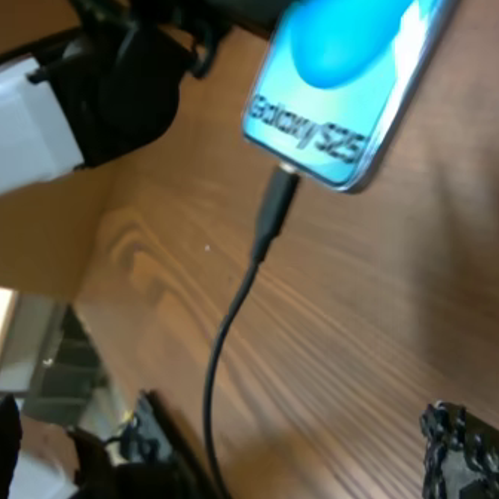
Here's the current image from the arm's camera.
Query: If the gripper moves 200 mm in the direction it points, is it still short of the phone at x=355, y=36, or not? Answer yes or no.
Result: no
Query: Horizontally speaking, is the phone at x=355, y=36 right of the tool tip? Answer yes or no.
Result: yes
